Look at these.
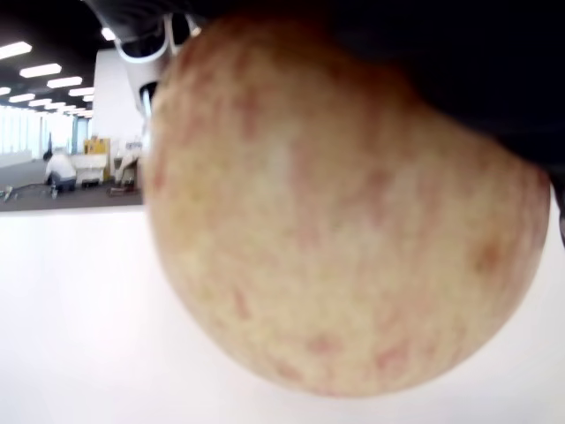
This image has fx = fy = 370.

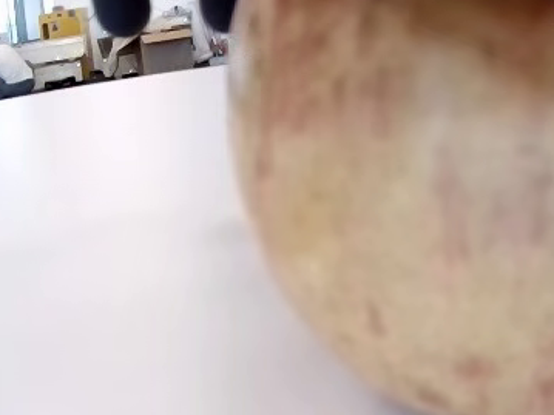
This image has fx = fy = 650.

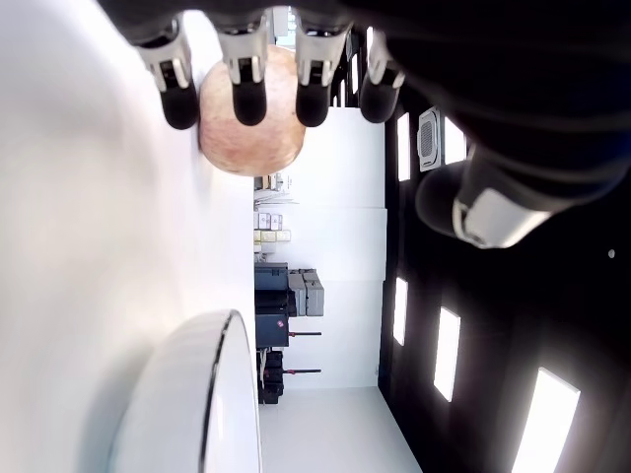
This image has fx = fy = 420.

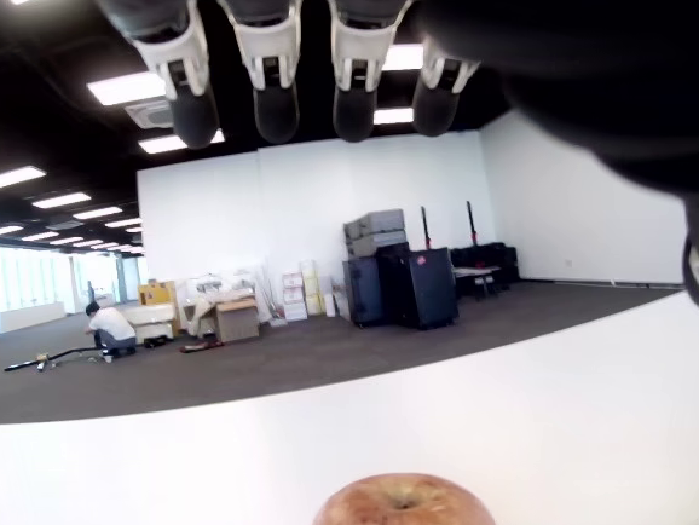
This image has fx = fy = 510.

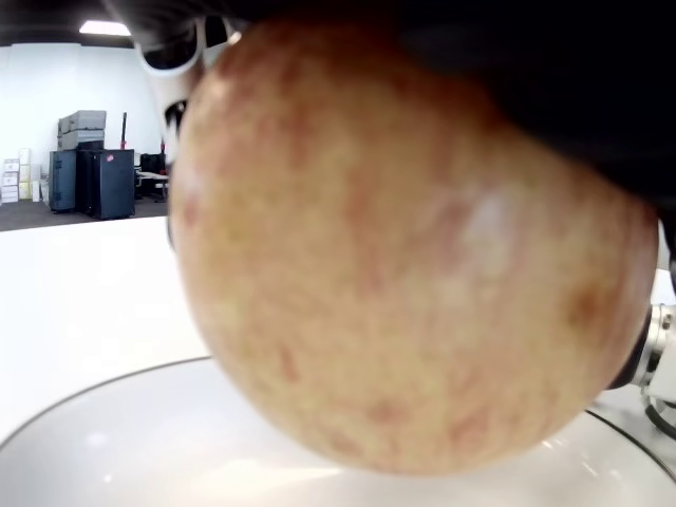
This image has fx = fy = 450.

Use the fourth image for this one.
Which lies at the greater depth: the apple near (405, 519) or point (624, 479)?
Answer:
point (624, 479)
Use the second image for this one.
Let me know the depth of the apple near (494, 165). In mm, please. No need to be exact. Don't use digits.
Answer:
forty-nine millimetres
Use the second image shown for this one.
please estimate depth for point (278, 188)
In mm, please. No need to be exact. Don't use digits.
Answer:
sixty-two millimetres
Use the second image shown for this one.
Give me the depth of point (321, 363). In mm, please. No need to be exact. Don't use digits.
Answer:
one hundred six millimetres
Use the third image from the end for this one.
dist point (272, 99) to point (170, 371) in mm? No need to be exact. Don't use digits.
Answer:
one hundred sixty-four millimetres
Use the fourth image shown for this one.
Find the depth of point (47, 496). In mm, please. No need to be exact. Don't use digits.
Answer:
three hundred fifty-two millimetres
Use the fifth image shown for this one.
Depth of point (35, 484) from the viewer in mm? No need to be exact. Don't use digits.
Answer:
seventy-four millimetres
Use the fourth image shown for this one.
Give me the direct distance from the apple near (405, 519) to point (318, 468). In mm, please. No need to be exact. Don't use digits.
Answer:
two hundred forty-five millimetres
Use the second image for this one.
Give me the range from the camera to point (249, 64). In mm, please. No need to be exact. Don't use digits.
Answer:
sixty-five millimetres
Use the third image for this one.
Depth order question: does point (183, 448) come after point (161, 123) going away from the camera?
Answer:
no
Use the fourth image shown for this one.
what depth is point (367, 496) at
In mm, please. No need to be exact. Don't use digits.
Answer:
one hundred eighty-eight millimetres
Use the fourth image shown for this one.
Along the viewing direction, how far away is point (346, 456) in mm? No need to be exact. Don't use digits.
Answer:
four hundred nineteen millimetres
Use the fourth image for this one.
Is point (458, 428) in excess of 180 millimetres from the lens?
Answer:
yes
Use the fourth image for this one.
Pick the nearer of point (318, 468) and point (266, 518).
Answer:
point (266, 518)
